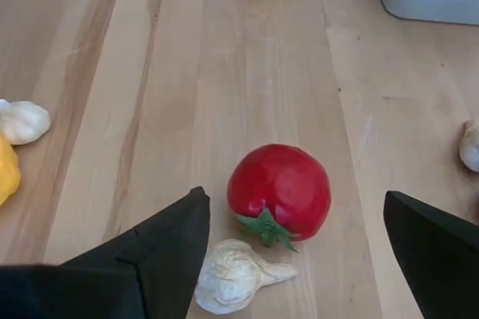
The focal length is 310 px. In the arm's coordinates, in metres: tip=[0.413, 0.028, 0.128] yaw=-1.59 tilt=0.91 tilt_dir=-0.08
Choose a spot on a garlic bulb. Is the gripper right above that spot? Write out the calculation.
Garlic bulb: at (236, 274)
Where the gripper would land: (272, 267)
Error right in the image ≈ -0.024 m
Error up in the image ≈ -0.008 m
Image right, in the arm's axes = (cos(yaw), sin(yaw)) = (cos(-1.59), sin(-1.59)) = (-0.019, -1.000)
Image up, in the arm's axes = (-sin(yaw), cos(yaw)) = (1.000, -0.019)
Move = error right × image right + error up × image up = -0.024 × (-0.019, -1.000) + (-0.008) × (1.000, -0.019) = (-0.008, 0.024) m
New position = tip + move = (0.413, 0.028) + (-0.008, 0.024) = (0.405, 0.052) m
Distance to move = √((-0.008)² + 0.024²) = 0.025 m
Lined up (within 0.02 m)? 0.025 ≥ 0.02, so no
